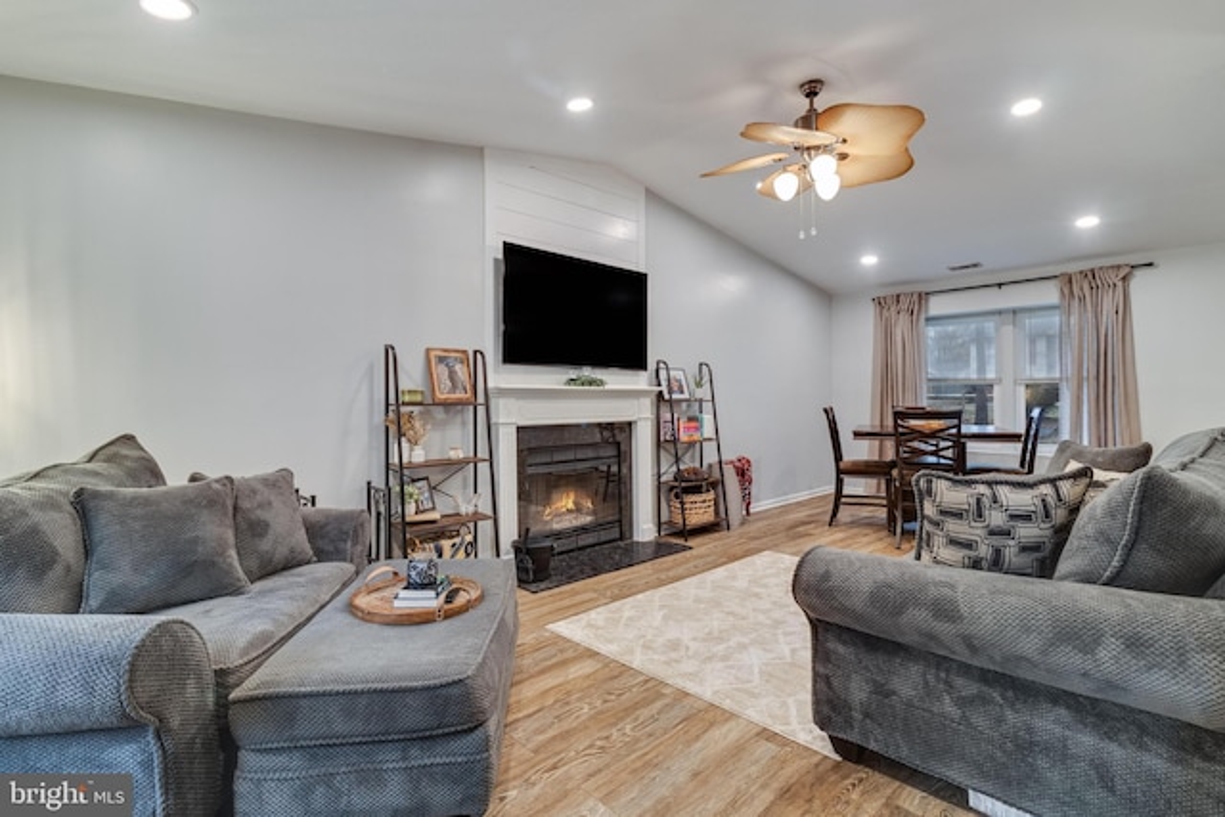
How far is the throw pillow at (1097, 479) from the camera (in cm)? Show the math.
Edge pixels: (1083, 505), (1128, 472)
True span ≈ 18.0 cm
Span in pixels = √((1128 − 1083)² + (505 − 472)²) = 56 px
Focal length ≈ 570 px
Distance = focal length × true span ÷ span in pixels = 570 × 18.0 ÷ 56 = 183.2 cm
